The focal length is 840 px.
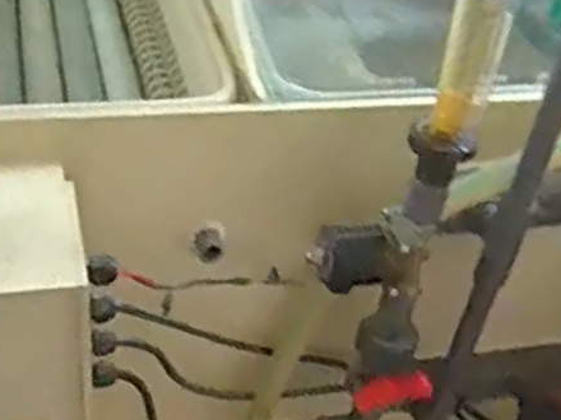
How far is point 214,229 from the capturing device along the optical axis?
0.683 m

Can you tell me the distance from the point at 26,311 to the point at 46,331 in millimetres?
28

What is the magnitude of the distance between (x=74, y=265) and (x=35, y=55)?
61.4 centimetres

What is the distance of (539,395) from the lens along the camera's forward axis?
95.2cm

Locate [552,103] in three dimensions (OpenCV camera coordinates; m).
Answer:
(0.194, -0.075, 0.617)

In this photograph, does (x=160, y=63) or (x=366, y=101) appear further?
(x=160, y=63)

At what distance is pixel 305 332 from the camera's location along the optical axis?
769 millimetres

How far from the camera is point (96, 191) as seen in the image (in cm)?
62.5

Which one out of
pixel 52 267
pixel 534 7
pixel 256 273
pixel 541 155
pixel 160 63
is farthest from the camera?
pixel 160 63

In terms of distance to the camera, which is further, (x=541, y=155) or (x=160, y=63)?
(x=160, y=63)

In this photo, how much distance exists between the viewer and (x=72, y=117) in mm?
603

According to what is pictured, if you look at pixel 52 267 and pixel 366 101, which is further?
pixel 366 101

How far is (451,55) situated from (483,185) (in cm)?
14.5

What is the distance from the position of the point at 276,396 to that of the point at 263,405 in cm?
1.6

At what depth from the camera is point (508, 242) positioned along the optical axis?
688 millimetres

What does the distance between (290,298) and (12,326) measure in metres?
0.285

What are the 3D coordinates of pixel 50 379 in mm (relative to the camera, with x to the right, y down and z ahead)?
(-162, 120, 577)

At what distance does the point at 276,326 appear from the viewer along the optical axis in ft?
2.492

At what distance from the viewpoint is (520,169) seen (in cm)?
65.9

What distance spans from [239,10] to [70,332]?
32.5 centimetres

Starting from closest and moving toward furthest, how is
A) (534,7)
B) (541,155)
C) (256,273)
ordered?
(541,155)
(256,273)
(534,7)

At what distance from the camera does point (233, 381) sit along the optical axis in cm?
79.6

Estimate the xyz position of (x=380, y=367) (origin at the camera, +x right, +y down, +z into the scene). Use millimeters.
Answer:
(87, 139, 734)
